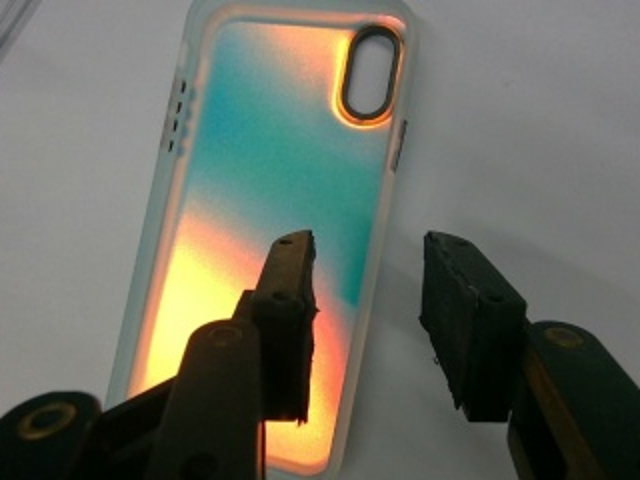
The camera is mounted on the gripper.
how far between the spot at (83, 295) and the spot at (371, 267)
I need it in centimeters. 9.7 cm
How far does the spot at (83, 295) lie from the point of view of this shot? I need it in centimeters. 14.8 cm
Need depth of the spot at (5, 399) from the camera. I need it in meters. 0.151 m
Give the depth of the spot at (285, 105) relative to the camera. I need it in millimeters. 138 mm
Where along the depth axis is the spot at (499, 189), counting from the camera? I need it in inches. 4.9 in
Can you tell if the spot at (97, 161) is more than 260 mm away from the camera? No
